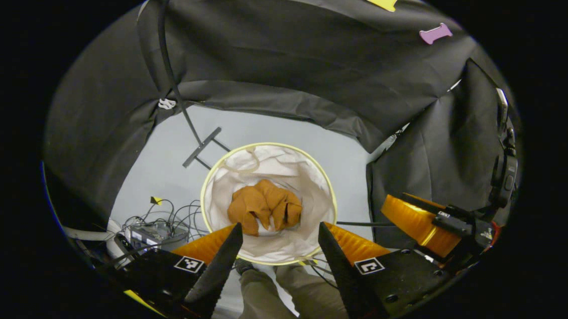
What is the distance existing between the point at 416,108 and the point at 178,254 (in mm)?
1101

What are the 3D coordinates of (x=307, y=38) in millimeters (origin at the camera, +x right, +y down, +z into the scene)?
(90, -524, 442)

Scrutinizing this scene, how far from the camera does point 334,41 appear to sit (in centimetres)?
43.7

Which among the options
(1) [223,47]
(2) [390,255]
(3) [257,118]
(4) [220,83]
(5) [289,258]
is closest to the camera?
(2) [390,255]

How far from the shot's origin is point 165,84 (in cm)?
63.5

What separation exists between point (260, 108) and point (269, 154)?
514mm

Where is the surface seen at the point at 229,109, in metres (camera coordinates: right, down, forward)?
(-0.333, -0.344, 0.892)

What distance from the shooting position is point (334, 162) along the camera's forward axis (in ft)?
3.090

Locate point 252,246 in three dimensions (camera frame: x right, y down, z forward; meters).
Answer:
(-0.091, 0.287, 0.400)

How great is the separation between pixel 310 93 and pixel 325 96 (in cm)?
8.2

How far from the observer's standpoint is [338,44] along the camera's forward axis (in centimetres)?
44.5

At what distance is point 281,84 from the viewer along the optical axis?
0.696 metres

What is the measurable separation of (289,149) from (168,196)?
70.9 centimetres

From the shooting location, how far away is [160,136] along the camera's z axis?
769 mm

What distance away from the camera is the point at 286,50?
20.13 inches

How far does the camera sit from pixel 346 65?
0.542 metres

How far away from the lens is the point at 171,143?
30.36 inches

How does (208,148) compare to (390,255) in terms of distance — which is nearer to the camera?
(390,255)

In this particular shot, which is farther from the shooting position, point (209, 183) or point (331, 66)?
point (331, 66)

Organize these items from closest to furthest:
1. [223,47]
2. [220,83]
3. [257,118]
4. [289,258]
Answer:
[289,258]
[223,47]
[220,83]
[257,118]

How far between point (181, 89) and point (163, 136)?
34.6 cm

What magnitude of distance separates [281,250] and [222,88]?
34.40 inches

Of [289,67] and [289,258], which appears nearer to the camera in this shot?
[289,258]
